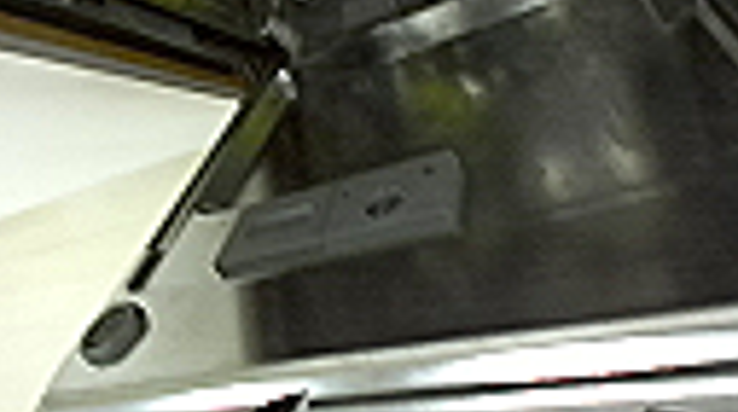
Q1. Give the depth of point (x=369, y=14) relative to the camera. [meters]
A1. ~0.75 meters

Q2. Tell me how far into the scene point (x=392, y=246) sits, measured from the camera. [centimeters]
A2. ~34 centimeters

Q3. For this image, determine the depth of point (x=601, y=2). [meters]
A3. ~0.52 meters

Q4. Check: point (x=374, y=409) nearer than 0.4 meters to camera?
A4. yep

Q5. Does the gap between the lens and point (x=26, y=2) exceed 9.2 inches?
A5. yep

